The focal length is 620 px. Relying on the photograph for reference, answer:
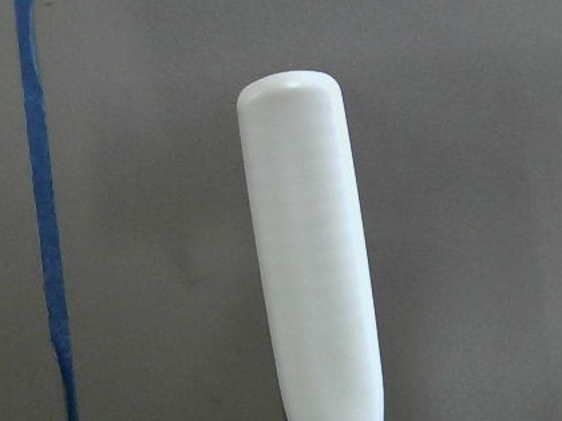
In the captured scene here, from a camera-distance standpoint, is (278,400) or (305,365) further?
(278,400)

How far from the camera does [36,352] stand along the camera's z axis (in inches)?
11.86

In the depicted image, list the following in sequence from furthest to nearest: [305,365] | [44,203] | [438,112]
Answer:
[44,203]
[438,112]
[305,365]

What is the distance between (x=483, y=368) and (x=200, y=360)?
13.1 cm

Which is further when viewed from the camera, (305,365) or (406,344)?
(406,344)

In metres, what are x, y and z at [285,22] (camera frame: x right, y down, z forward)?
(0.002, -0.085, 0.278)

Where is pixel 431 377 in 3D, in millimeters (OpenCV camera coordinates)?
(69, 76, 282)

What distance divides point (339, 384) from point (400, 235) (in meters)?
0.074

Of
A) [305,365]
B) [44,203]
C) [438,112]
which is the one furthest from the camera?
[44,203]

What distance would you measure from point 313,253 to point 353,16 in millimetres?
111

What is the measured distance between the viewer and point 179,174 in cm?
28.8

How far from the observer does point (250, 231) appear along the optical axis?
0.938 ft

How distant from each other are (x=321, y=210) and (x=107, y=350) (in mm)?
133

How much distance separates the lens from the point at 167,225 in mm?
290

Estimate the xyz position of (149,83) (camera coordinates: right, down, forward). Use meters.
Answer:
(-0.061, -0.059, 0.287)

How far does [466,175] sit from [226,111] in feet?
0.367

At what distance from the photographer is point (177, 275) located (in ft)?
0.956

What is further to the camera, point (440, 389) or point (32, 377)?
point (32, 377)

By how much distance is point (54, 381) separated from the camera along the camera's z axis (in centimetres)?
30.1

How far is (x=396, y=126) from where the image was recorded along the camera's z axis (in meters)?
0.276

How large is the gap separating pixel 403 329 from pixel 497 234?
60 mm

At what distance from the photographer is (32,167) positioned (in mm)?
295

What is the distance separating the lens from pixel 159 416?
29.7 centimetres
